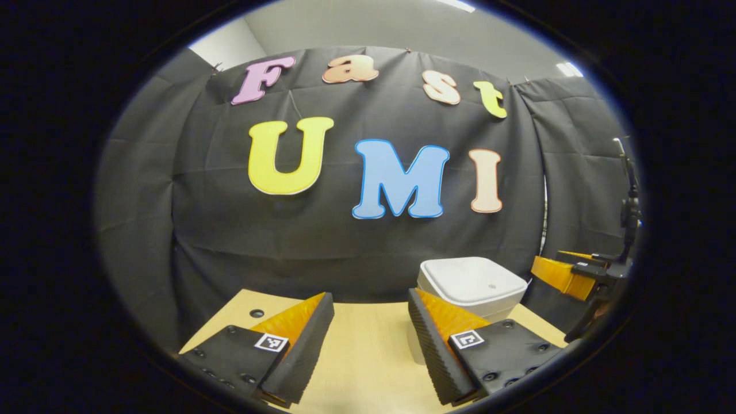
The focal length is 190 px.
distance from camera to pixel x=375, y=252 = 28.0 inches.
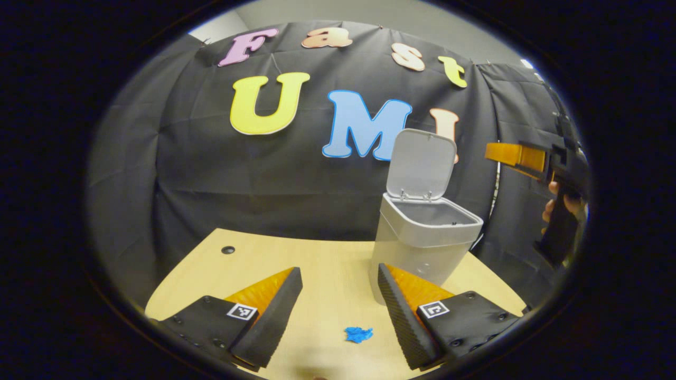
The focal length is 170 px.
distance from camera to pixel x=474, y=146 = 27.9 inches.
